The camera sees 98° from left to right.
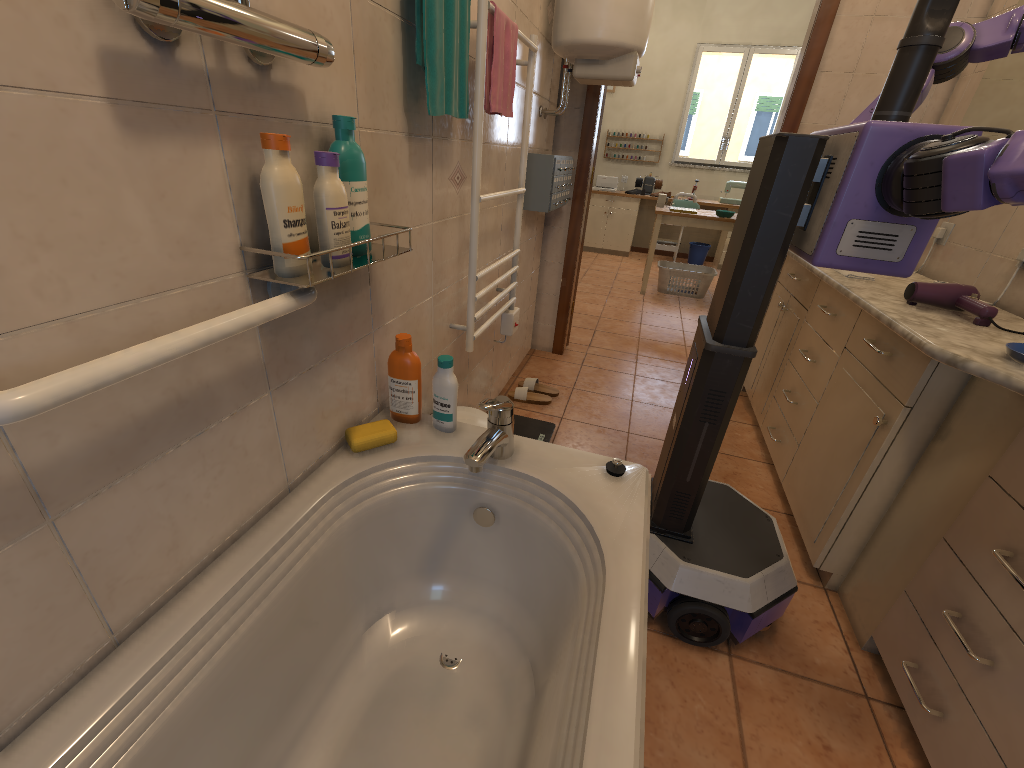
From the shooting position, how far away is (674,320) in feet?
12.62

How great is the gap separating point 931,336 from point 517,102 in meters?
1.57

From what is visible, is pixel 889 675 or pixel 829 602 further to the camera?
pixel 829 602

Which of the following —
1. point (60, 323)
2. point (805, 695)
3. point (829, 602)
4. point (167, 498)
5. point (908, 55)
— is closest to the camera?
point (60, 323)

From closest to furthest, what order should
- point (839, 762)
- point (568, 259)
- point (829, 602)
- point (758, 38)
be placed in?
point (839, 762), point (829, 602), point (568, 259), point (758, 38)

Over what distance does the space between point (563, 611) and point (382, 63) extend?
1185mm

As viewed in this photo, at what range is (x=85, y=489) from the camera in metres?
0.54

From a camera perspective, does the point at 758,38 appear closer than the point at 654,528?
No

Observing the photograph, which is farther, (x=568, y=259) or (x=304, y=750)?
(x=568, y=259)

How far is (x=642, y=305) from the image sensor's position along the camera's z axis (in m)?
4.17

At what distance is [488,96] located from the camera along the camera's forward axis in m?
1.30

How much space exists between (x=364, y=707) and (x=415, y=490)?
446 millimetres

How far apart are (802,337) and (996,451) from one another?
1.02 metres

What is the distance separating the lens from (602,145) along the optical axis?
6.12 meters

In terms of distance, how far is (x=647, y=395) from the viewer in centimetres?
257.3

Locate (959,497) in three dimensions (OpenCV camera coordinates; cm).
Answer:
(105.7, 26.8, 105.3)

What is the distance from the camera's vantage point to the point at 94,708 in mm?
552

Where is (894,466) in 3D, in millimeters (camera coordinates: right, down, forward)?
(1061, 229, 1238)

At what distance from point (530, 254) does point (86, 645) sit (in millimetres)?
2286

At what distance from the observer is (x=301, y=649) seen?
0.85 m

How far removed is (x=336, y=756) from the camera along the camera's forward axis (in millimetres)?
850

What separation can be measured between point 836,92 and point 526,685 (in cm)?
269.9

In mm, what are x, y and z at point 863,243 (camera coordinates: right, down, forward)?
(640, -256, 812)
